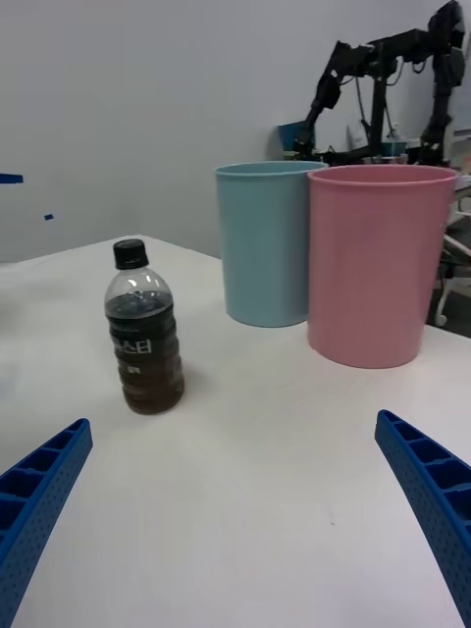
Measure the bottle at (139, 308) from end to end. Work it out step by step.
Real span ≈ 18.6 cm
Opposite edges: (123, 239), (163, 412)
Span in pixels = √((163 - 123)² + (412 - 239)²) = 178 px
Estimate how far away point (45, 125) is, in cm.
134.4
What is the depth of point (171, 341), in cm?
39.7
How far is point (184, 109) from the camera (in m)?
1.68
